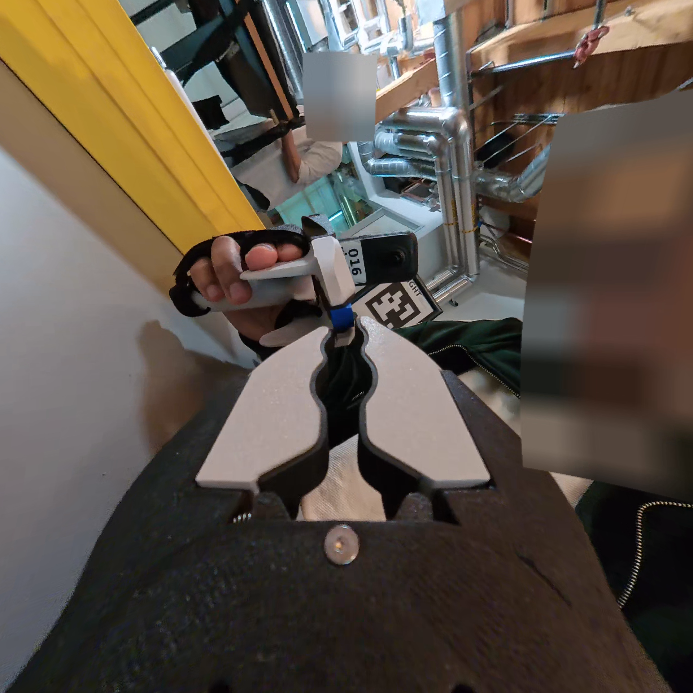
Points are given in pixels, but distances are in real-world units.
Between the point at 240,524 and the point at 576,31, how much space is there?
9.764 feet

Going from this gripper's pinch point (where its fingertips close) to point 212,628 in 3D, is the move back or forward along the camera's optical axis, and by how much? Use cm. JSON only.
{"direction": "back", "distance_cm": 10.3}

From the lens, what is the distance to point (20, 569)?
2.93 inches

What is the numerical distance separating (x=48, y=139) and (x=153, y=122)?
0.09m

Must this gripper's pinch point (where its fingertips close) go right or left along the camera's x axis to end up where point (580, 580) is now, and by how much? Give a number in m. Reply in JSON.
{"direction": "right", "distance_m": 0.041}

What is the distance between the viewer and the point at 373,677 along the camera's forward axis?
0.04 m

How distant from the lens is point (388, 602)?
43 mm

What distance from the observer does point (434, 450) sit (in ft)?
0.23

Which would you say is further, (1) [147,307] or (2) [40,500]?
(1) [147,307]

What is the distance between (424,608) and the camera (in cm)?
4.3

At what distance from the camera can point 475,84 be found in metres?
2.71

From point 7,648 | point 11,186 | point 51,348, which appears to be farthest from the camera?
point 11,186

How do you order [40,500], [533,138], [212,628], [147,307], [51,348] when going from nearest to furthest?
[212,628]
[40,500]
[51,348]
[147,307]
[533,138]

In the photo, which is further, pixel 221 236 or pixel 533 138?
pixel 533 138

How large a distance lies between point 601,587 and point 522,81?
3.80 meters

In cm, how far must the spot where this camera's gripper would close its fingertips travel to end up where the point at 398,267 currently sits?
14.3

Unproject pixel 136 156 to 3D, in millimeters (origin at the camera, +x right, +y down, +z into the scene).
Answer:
(-206, -186, 285)

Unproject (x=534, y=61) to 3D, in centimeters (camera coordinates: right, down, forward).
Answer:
(121.5, -183.9, 187.7)

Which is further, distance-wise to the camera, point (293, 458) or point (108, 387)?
point (108, 387)

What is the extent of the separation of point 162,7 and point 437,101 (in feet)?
7.70

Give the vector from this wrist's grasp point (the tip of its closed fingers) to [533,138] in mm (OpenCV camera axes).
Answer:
(1794, -1991, 2646)

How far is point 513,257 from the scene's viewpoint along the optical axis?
10.364 ft

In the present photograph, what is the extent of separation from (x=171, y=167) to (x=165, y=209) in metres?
0.04

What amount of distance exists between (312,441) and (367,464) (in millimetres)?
15

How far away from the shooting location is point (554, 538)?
0.177 ft

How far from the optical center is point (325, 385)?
1.420ft

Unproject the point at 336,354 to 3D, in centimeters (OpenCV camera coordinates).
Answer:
(-1.5, 1.1, 42.9)
